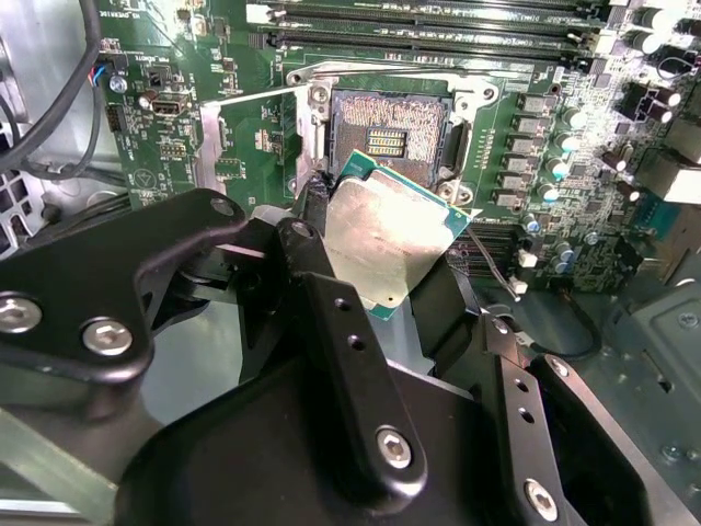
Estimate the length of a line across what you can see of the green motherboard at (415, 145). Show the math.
Physical size ≈ 28.9 cm
Opposite edges: (117, 145), (668, 145)
Size in pixels = 668 − 117 = 551 px
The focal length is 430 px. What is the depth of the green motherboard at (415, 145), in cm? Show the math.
Depth = focal length × physical size / size in pixels = 430 × 28.9 / 551 = 22.6 cm
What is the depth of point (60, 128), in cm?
23.9
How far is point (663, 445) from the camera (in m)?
0.192
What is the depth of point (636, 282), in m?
0.254
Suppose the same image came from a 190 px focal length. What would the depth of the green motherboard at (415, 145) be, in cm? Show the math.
Depth = focal length × physical size / size in pixels = 190 × 28.9 / 551 = 10.0 cm
